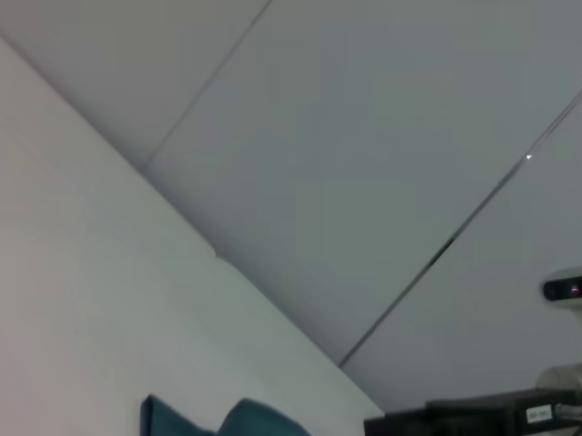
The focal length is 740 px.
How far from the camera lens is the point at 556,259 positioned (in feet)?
2.719

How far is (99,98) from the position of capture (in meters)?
1.060

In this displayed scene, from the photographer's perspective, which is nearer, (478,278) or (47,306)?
(47,306)

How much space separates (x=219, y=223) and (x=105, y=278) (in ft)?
1.199

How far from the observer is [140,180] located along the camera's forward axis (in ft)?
3.188

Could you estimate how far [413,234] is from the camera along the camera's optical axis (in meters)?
0.885

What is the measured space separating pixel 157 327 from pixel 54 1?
2.241ft

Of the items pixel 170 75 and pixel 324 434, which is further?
pixel 170 75

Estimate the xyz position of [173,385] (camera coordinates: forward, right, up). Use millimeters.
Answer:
(532, -84, -120)

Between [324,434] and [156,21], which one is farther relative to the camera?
[156,21]

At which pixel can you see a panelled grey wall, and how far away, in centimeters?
(395, 131), 90.8 centimeters

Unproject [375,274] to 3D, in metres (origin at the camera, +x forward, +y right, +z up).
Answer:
(0.895, 0.102, -0.069)

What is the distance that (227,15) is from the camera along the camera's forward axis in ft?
3.300

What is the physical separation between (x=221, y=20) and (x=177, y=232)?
0.309 meters

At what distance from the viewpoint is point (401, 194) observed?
2.941 feet

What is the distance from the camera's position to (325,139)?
939 mm

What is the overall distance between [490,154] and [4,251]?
1.822 ft

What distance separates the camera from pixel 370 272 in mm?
897
